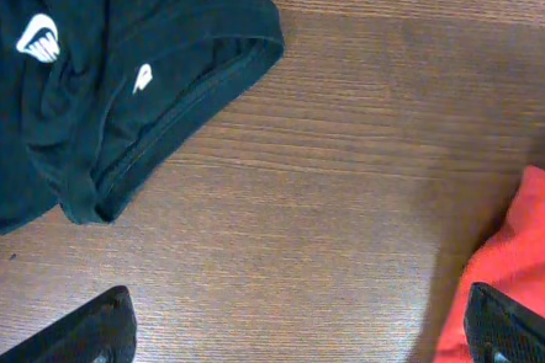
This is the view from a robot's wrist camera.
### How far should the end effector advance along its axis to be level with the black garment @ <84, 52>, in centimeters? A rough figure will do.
17

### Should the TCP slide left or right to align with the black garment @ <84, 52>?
left

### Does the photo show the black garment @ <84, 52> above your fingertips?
yes

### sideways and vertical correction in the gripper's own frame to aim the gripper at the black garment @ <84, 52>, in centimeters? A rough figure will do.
left: 13 / up: 3

